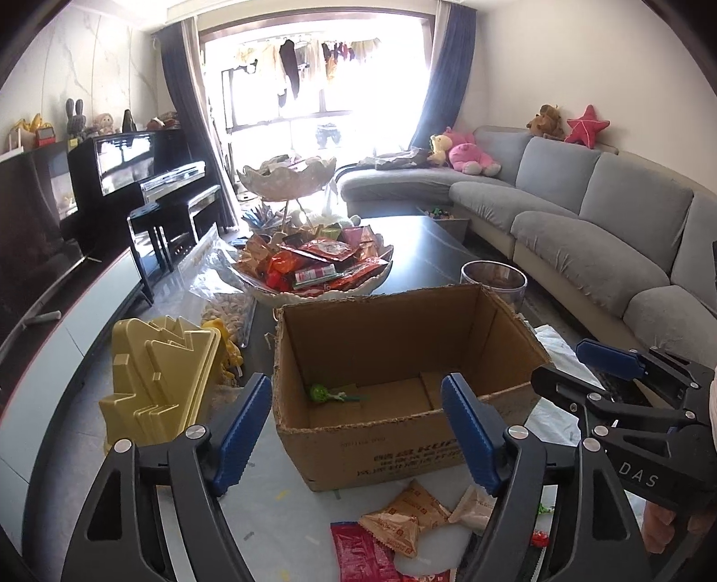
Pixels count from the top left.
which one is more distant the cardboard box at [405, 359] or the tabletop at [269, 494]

The cardboard box.

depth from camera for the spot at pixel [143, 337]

Approximately 211 millimetres.

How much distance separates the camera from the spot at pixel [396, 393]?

Approximately 346 millimetres.

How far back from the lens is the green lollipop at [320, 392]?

Approximately 329 millimetres.

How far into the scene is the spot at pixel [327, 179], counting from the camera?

Approximately 483 millimetres.

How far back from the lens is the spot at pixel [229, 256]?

Approximately 516 millimetres.

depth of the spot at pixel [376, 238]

Approximately 550 millimetres.

